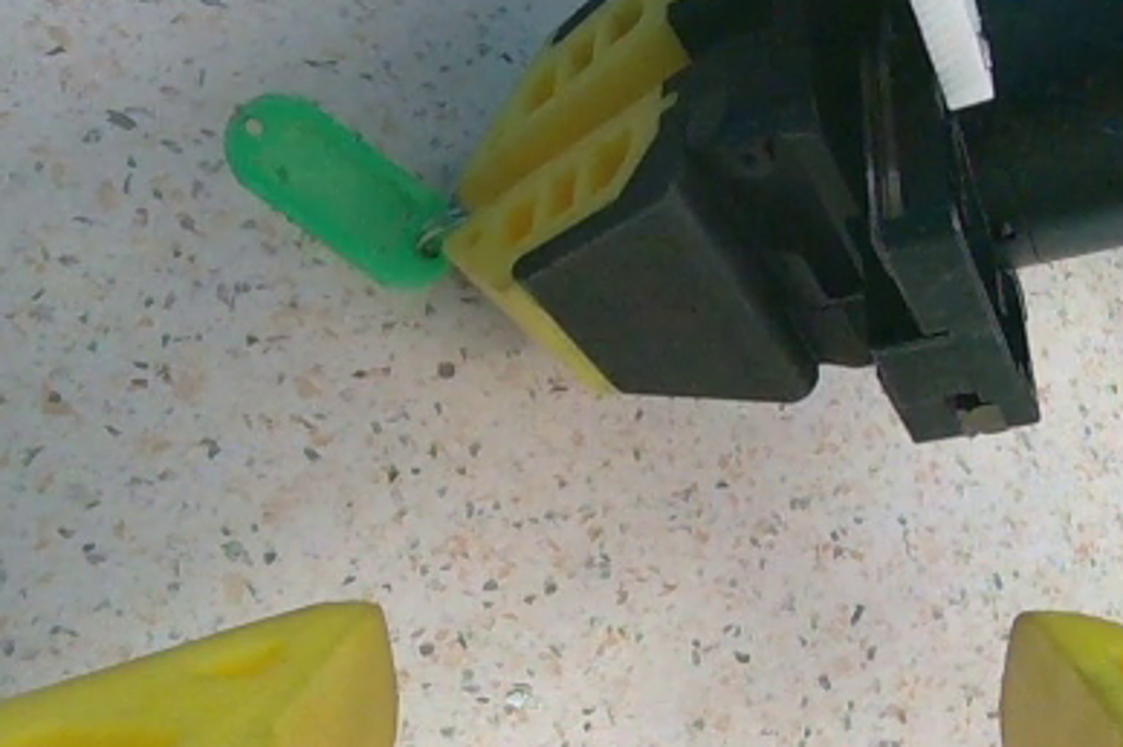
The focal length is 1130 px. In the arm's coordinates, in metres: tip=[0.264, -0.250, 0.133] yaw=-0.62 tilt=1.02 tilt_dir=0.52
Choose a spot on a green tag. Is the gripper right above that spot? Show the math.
Green tag: pixel (305, 163)
Where the gripper would land: (282, 705)
Offset right in the image ≈ -0.011 m (measured in the arm's xy plane; from this camera angle, the point appears right of the landing spot)
Offset up in the image ≈ 0.096 m
Image right, in the arm's axes = (cos(yaw), sin(yaw)) = (cos(-0.62), sin(-0.62)) = (0.814, -0.581)
Image up, in the arm's axes = (-sin(yaw), cos(yaw)) = (0.581, 0.814)
Move = offset right · image right + offset up · image up = -0.011 · (0.814, -0.581) + 0.096 · (0.581, 0.814) = (0.047, 0.085) m
Target = tip + move = (0.264, -0.250) + (0.047, 0.085) = (0.311, -0.165) m
Distance to move = √(0.047² + 0.085²) = 0.097 m
Lined up (within 0.02 m)? 0.097 ≥ 0.02, so no
